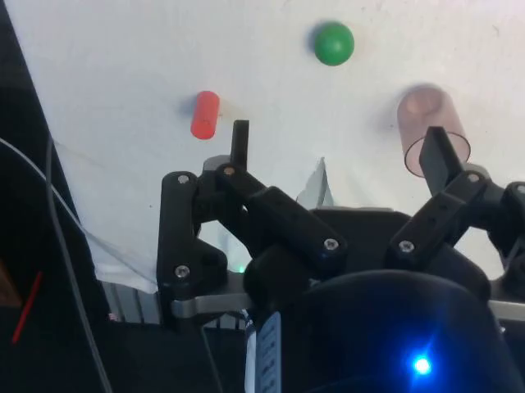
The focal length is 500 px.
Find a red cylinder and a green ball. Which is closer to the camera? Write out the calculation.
Red cylinder: pixel (205, 115), depth ≈ 58.3 cm
Green ball: pixel (334, 42), depth ≈ 51.8 cm
Compare the depths: 51.8 < 58.3
Answer: green ball
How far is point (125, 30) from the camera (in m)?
0.560
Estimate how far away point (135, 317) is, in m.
1.095
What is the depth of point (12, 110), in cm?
148.8
